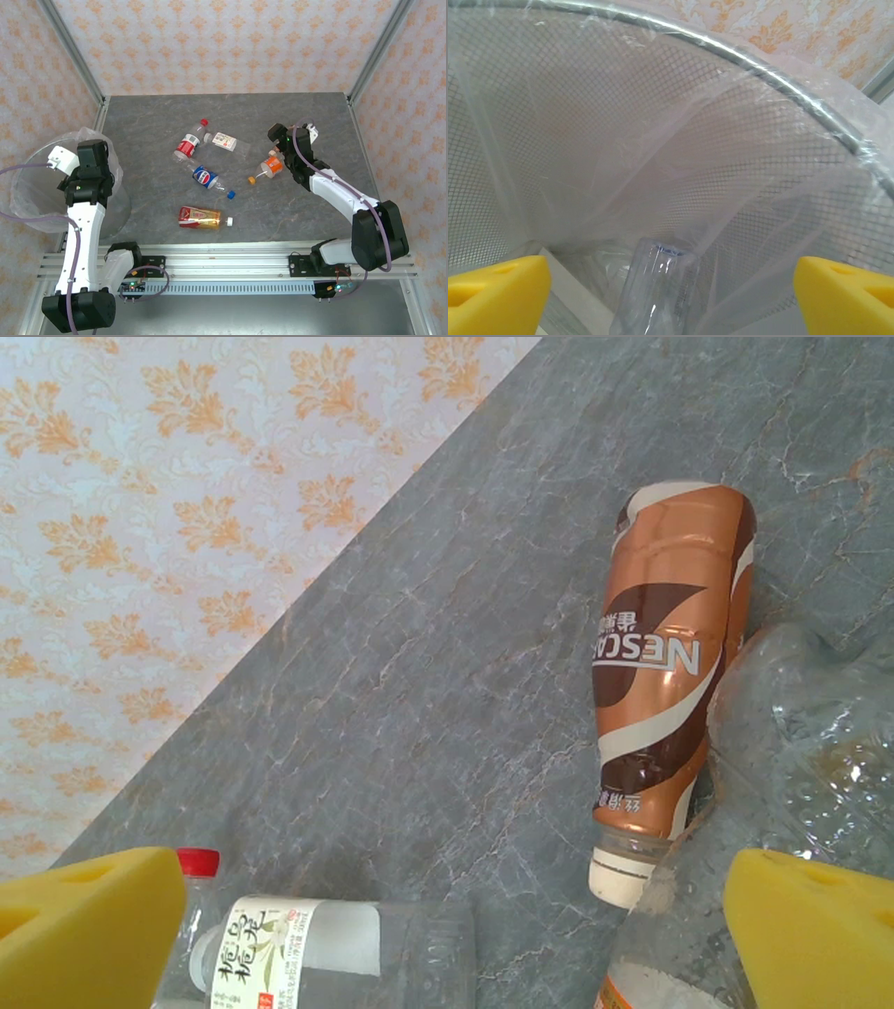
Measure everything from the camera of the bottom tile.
Input: Which of these is nearer to the robot's fingertips: the white-label bottle near (287,953) or the brown bottle near (670,673)?
Output: brown bottle
